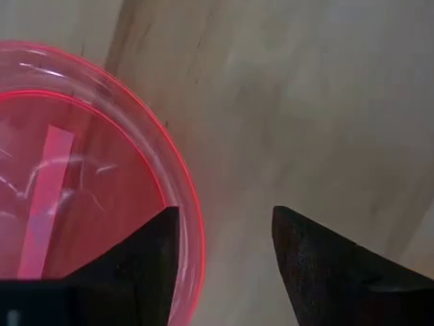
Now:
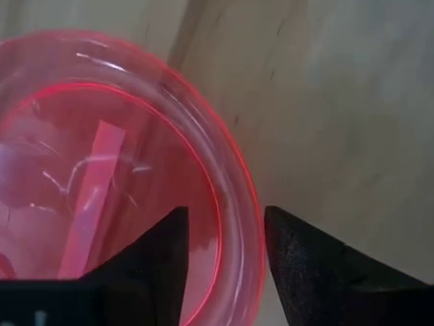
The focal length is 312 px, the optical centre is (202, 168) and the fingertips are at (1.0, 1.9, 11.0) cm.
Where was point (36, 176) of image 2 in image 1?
out of view
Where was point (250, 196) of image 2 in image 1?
[190, 191]
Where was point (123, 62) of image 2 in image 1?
[64, 71]
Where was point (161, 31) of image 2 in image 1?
[97, 40]
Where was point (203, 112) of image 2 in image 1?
[142, 114]
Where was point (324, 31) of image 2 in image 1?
[237, 43]
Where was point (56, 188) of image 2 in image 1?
[12, 193]
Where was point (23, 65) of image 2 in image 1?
out of view
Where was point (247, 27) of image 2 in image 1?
[172, 38]
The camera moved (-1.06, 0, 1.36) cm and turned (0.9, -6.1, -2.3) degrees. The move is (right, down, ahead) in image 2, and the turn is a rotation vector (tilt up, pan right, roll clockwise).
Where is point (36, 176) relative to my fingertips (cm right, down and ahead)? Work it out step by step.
Match in image 1: out of view, so can't triangulate
Depth by eye ≈ 12.3 cm
Right of the camera = (x − centre x) × depth / focal length = (36 − 202) × 12.3 / 312 = -6.5 cm
Down from the camera = (y − centre y) × depth / focal length = (176 − 168) × 12.3 / 312 = 0.3 cm
From the fingertips = (right, down, depth) − fingertips = (-6.5, 0.3, 12.3) − (1.0, 1.9, 11.0) = (-7.5, -1.6, 1.3) cm
Would the fingertips close on that exact spot? no
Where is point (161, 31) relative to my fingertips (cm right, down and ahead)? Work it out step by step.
Match in image 1: (97, 40)
Lens distortion: small
Corrected for the turn = (97, 40) rotated by (-0.9, 6.1, 2.3) degrees = (138, 46)
Disparity in x = 138 − 161 = -23 px
Pixels from centre = 138 − 202 = -64 px
Depth = (focal length × move right − pixels from centre × move ahead) / disparity = (312 × (-1.06) − (-64) × 1.36) / (-23) = (-330.72 − (-87.04)) / (-23) = -243.68 / (-23) = 10.6 cm
Right of the camera = (x − centre x) × depth / focal length = (161 − 202) × 10.6 / 312 = -1.4 cm
Down from the camera = (y − centre y) × depth / focal length = (31 − 168) × 10.6 / 312 = -4.7 cm
From the fingertips = (right, down, depth) − fingertips = (-1.4, -4.7, 10.6) − (1.0, 1.9, 11.0) = (-2.4, -6.6, -0.4) cm
Would the fingertips close on that exact spot? no
